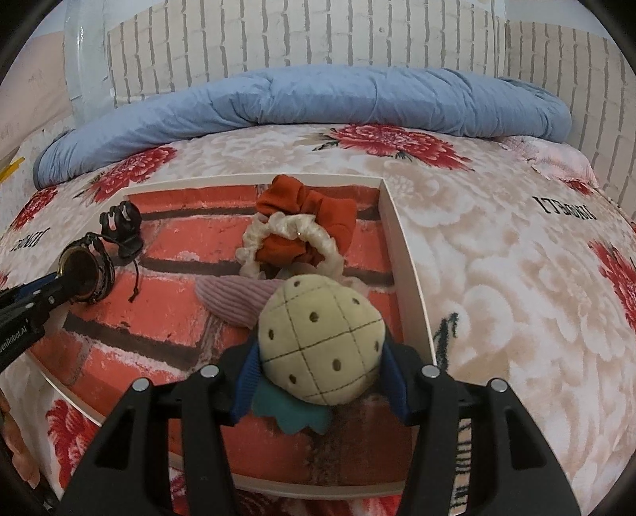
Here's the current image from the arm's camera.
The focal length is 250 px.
deeper object, pixel (503,266) vs pixel (262,413):
pixel (503,266)
pixel (453,158) depth value:
37 centimetres
pixel (369,346) depth (from camera):
9 centimetres
depth to pixel (390,386):
8 centimetres
